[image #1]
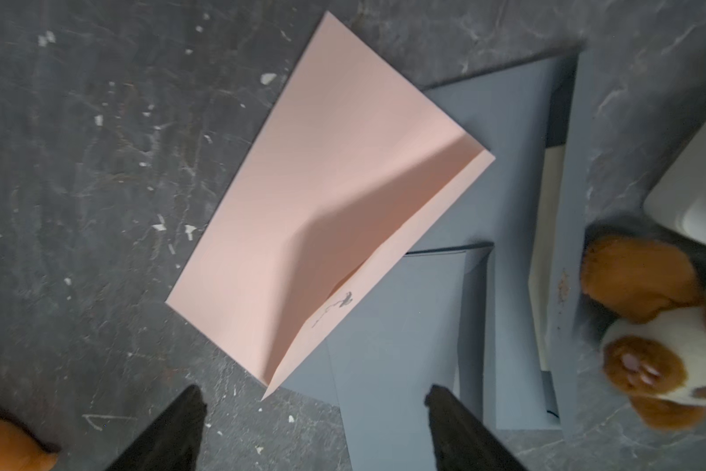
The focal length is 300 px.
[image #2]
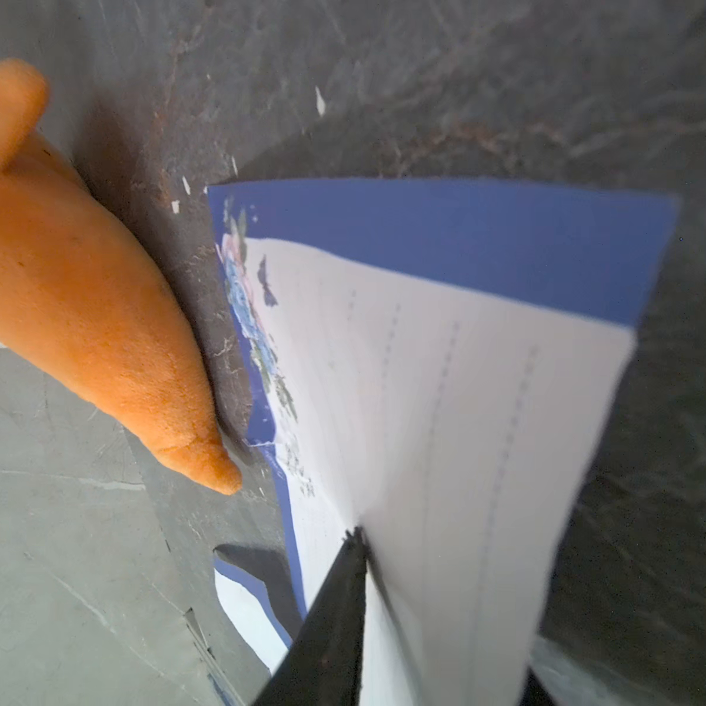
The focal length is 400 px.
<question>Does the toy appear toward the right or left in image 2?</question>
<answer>Left.</answer>
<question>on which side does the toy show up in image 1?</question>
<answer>Right.</answer>
